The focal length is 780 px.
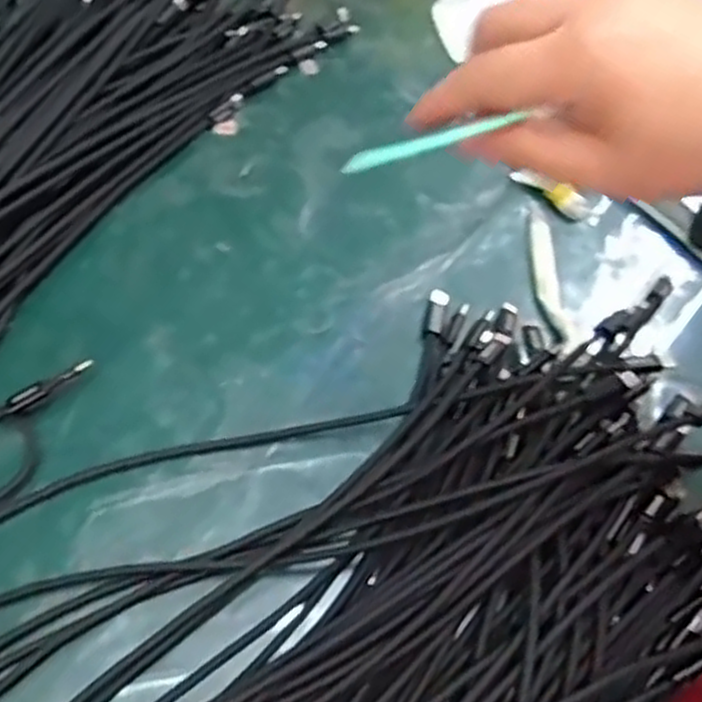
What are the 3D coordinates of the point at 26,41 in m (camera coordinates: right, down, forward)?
(-0.195, -0.185, 0.449)

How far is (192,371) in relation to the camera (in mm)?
379

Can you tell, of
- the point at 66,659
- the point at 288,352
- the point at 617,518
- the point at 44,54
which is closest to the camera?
the point at 66,659

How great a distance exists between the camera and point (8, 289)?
0.380 m

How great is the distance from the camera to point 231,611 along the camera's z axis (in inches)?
12.91

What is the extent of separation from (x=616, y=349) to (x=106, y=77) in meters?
0.309

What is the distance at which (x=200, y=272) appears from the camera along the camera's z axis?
409 millimetres

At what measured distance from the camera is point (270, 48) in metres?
0.497

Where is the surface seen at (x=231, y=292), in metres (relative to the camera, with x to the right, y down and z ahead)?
(-0.063, -0.030, 0.403)

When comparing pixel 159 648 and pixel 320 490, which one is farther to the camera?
pixel 320 490

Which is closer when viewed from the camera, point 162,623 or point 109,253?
point 162,623

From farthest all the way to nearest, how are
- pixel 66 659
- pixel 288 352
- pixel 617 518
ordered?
pixel 288 352
pixel 617 518
pixel 66 659

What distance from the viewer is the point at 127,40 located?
0.443 m

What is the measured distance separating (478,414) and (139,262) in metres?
0.190

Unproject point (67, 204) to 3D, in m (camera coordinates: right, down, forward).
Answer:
(-0.150, -0.077, 0.400)

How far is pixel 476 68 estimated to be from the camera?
26.6cm

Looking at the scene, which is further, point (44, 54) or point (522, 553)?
point (44, 54)

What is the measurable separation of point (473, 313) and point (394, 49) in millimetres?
210

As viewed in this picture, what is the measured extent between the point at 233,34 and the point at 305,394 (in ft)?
0.833

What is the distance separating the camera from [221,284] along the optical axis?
0.405 meters

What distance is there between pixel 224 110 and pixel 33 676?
12.65 inches

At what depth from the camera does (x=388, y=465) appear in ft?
1.171

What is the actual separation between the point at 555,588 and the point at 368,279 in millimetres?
177
